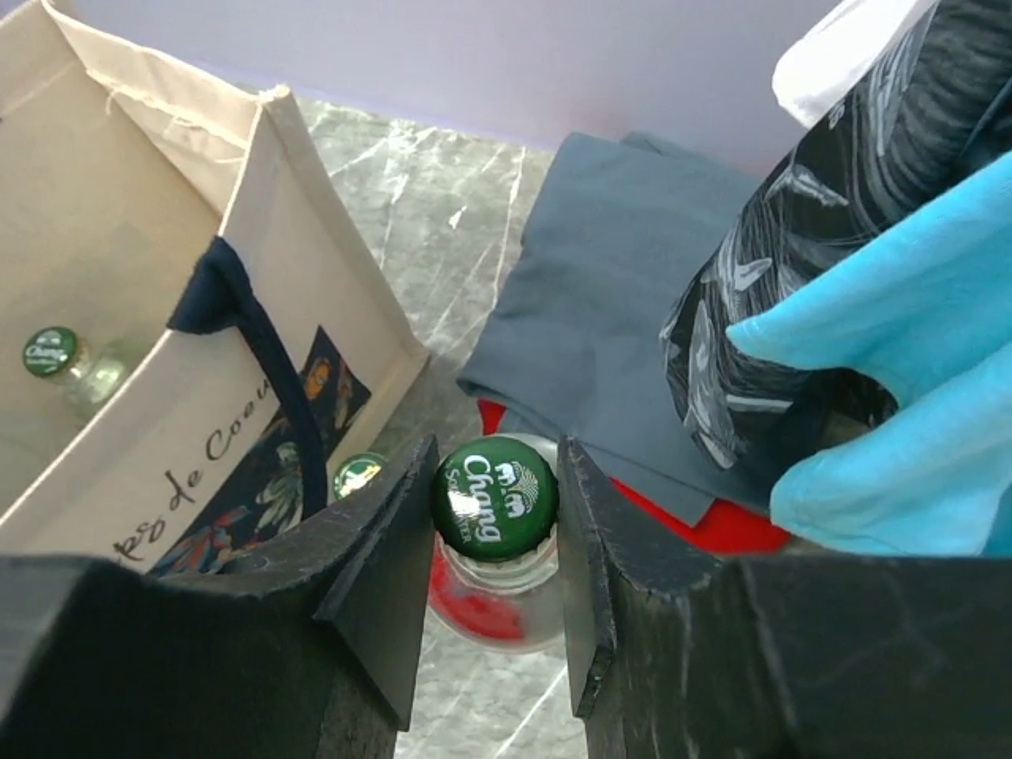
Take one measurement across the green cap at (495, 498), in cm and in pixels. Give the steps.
True span ≈ 2.5 cm
Opposite edges: (495, 437), (495, 560)
Span in the image = 560 - 437 = 123 px
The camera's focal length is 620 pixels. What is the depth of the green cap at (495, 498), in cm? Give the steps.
Distance = focal length × true span / span in the image = 620 × 2.5 / 123 = 12.6 cm
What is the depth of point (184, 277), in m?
0.40
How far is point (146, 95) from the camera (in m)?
0.27
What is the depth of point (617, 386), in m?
0.42
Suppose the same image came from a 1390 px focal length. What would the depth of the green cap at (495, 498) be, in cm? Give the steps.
Distance = focal length × true span / span in the image = 1390 × 2.5 / 123 = 28.3 cm
